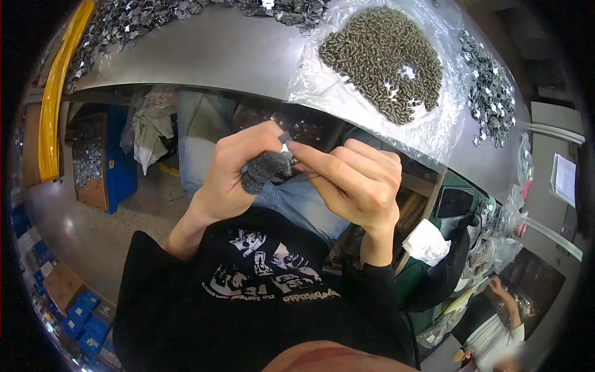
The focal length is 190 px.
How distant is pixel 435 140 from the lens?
0.29m

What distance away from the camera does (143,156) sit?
477 millimetres

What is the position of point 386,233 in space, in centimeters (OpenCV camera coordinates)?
(11.6, 5.8, 23.3)

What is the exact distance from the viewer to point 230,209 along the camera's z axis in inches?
7.46

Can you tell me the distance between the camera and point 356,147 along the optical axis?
0.575 feet

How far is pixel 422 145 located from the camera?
0.952 ft

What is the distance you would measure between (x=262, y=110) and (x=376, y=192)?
35.94 inches

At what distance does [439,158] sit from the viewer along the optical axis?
303mm

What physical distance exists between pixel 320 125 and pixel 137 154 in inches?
34.79

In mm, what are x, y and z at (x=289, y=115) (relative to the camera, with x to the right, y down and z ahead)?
(-54, -401, 965)

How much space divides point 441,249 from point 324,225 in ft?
1.03

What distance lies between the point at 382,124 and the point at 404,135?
4.9cm

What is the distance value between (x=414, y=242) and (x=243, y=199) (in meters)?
0.38

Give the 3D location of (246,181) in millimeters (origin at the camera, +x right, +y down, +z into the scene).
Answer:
(-49, -9, 170)

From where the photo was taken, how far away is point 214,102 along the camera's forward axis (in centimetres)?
39.4

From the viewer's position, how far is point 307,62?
0.23m

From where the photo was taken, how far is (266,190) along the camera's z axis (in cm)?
47.2
